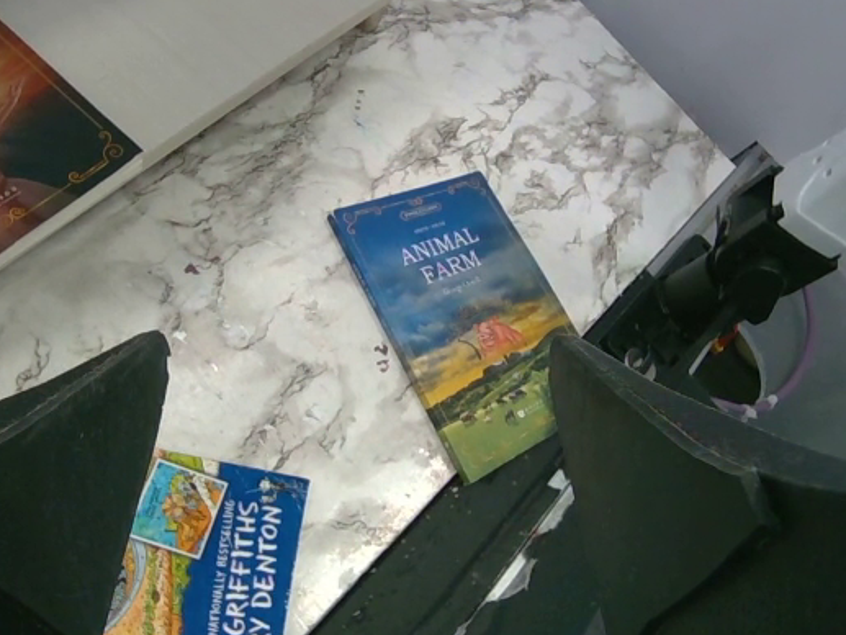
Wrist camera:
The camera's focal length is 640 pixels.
Report fingertip-to-book @ (463, 300) range. (in cm) 33.0
